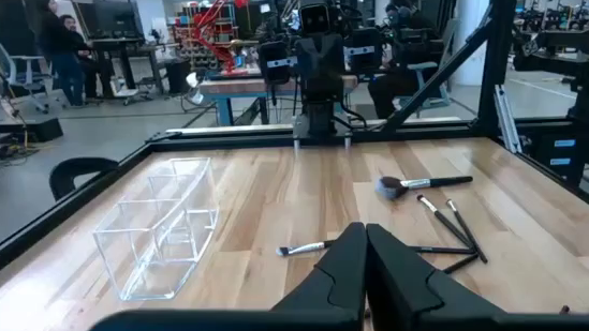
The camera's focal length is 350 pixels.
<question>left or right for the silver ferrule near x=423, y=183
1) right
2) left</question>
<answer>1)</answer>
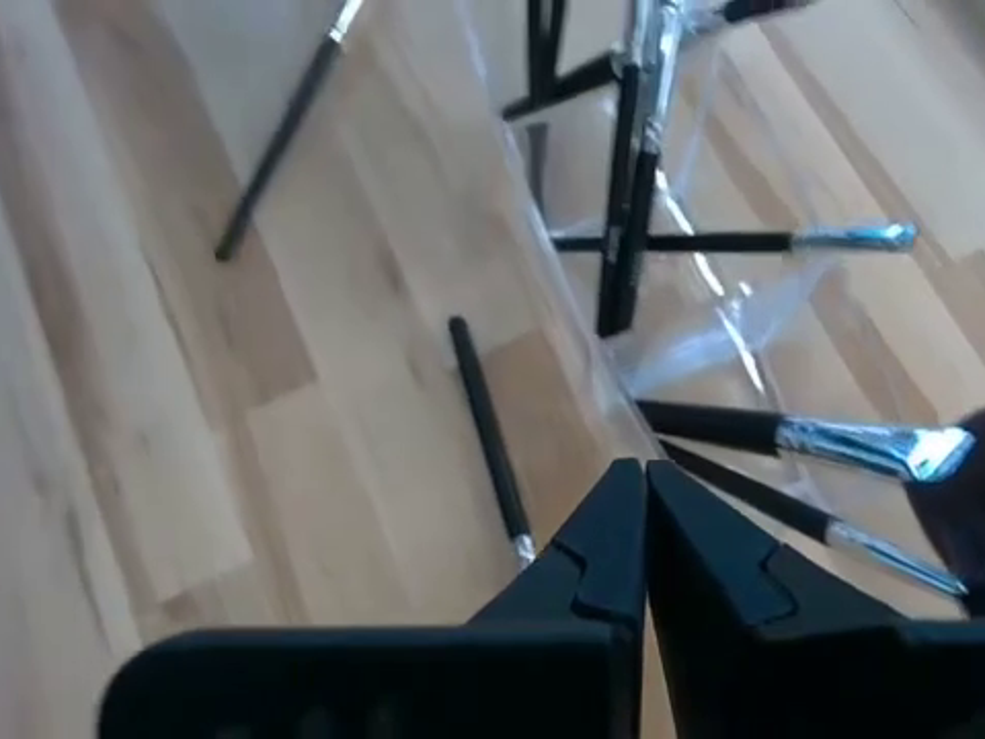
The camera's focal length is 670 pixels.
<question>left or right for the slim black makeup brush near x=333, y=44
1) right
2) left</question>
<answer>2)</answer>
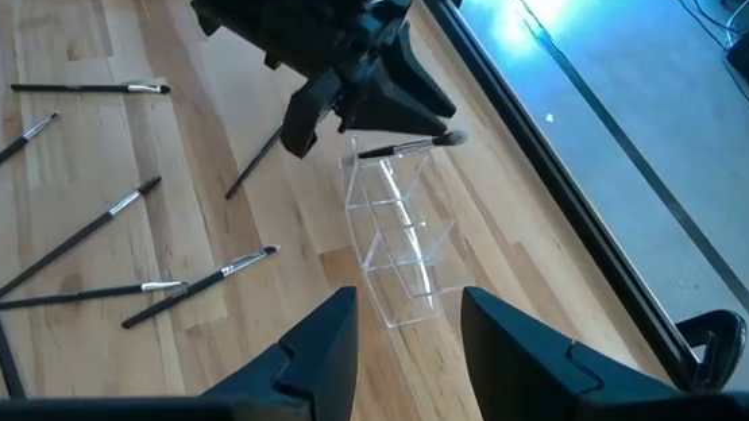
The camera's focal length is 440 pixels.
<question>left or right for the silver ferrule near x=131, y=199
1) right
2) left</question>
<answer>2)</answer>
